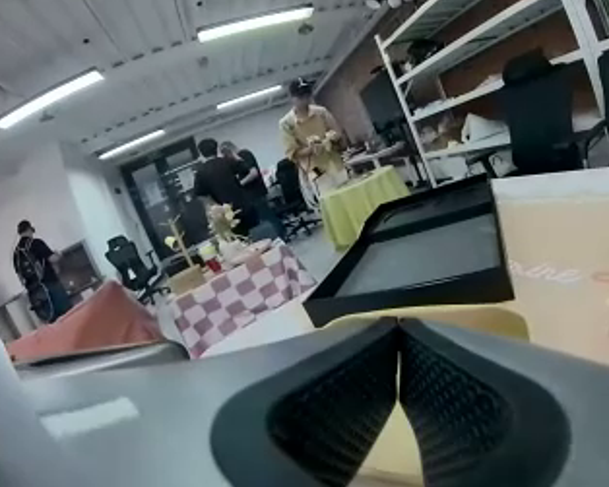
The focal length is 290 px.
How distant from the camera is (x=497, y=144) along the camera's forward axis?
168.1 cm

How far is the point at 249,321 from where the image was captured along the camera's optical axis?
1.481 metres

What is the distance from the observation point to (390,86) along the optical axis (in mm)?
3016

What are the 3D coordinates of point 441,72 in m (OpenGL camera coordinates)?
(1.406, 1.843, -2.557)

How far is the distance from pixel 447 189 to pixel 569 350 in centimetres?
38.0

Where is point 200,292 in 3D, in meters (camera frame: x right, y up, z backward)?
(-0.475, -0.226, -1.414)

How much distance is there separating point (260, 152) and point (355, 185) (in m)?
4.144

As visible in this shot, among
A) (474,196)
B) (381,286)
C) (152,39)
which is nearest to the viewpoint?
(381,286)

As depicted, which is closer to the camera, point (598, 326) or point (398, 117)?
point (598, 326)

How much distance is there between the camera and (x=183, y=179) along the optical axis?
226.28 inches

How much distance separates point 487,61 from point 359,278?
2776 millimetres

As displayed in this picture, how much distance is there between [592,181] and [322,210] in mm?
1842

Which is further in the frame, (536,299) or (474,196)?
(474,196)

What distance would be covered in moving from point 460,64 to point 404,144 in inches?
52.71

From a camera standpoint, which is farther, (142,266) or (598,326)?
(142,266)

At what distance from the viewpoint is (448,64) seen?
7.442 ft

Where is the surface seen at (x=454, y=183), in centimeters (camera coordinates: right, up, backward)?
(25.8, 9.9, -45.5)

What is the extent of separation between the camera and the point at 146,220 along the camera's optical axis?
19.088 ft

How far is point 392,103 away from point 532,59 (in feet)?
7.369

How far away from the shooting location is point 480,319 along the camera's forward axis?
0.169m

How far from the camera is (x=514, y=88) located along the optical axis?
1232 millimetres

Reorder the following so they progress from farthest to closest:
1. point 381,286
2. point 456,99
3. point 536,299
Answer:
point 456,99
point 381,286
point 536,299

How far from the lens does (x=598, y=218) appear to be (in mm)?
210
